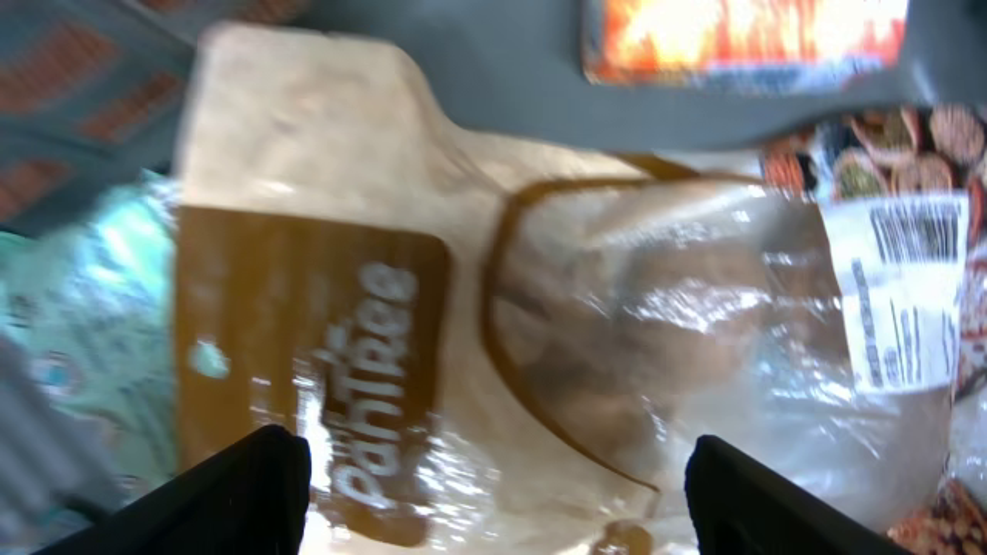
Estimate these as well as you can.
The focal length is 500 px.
In the wrist camera image, the vertical offset of the orange packet at (742,36) from the gripper's pointing line is 0.072 m up.
In the wrist camera image, the vertical offset of the teal wrapper at (77,324) from the gripper's pointing line is 0.009 m up.
Moving straight along its axis, the tool tip reaches the level of the orange packet at (742,36) after 0.066 m.
